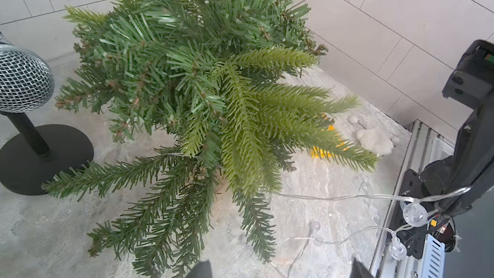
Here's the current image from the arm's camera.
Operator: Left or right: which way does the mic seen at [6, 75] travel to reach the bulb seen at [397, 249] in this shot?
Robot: right
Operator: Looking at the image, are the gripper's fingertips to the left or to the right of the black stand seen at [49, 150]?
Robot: right
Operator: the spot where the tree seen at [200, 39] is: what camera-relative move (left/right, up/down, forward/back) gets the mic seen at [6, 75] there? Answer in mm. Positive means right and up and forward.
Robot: 145, 29, 12
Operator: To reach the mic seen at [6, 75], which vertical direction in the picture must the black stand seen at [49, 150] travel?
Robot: up
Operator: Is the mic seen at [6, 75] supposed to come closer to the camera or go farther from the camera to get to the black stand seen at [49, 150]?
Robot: farther
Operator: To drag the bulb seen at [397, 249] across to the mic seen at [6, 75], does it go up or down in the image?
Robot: up
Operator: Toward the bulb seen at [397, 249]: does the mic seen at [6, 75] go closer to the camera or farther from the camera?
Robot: farther
